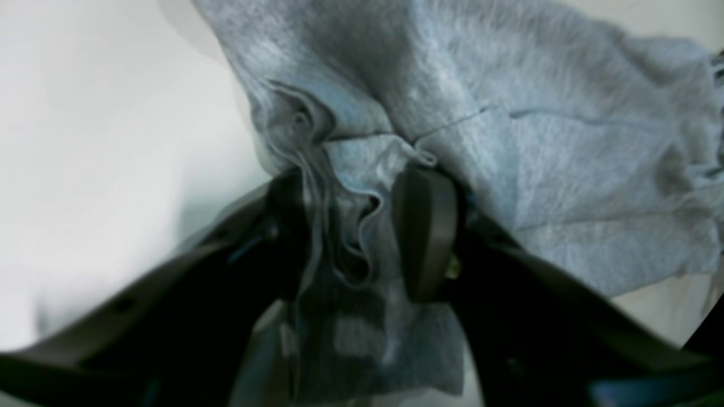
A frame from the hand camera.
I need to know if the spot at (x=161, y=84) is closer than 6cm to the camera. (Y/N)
N.

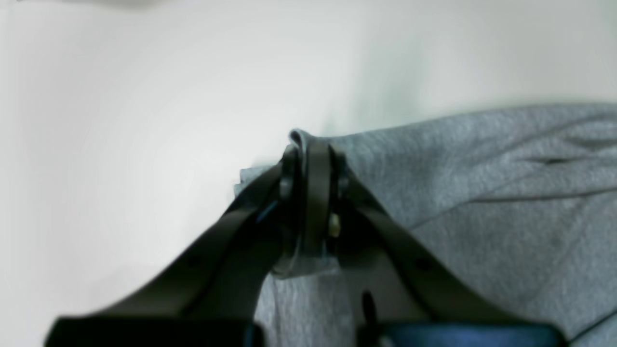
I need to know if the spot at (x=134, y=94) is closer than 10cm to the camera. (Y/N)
N.

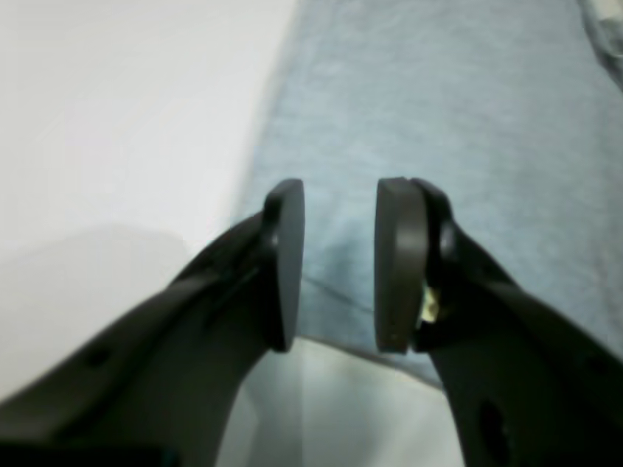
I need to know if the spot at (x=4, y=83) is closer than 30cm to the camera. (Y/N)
Y.

